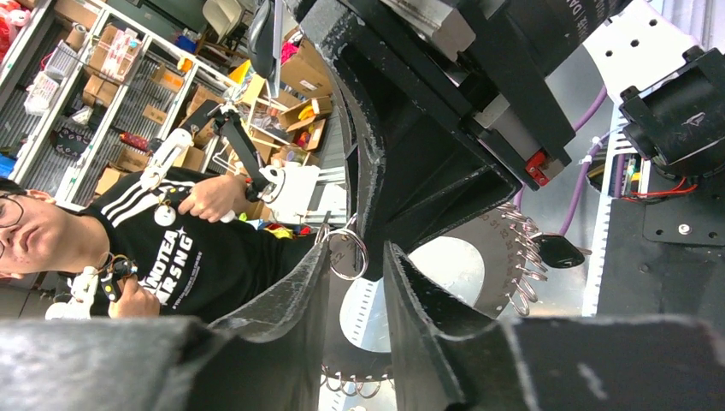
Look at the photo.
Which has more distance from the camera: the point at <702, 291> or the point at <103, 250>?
The point at <103, 250>
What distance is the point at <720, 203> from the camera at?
About 35.3 cm
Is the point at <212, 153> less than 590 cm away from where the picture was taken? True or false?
True
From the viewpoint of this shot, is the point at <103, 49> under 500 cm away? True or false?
True
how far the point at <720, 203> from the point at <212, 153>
About 331.3 cm
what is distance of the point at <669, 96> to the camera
About 29.8 cm
